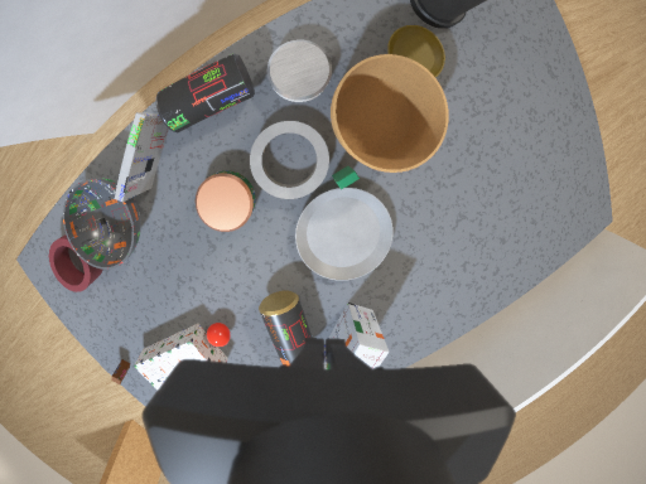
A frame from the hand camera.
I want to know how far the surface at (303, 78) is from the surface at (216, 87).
11.1 cm
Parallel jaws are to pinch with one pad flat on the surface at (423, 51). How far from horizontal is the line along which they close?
90 deg
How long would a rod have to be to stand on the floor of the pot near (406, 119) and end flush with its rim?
9.7 cm
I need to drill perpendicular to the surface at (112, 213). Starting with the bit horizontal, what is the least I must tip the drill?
90 deg
